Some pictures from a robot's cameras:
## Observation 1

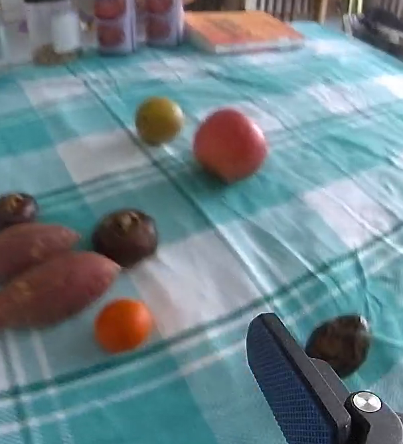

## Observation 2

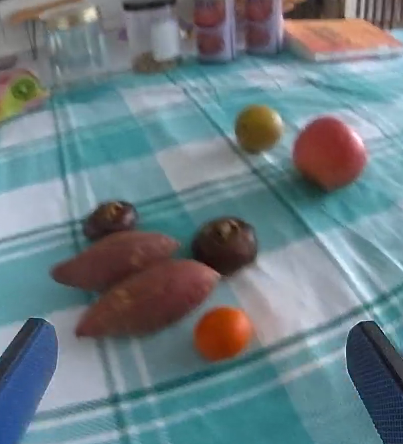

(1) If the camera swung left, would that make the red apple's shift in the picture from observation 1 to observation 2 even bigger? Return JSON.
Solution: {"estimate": "yes"}
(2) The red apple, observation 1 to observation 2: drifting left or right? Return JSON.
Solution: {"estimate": "right"}
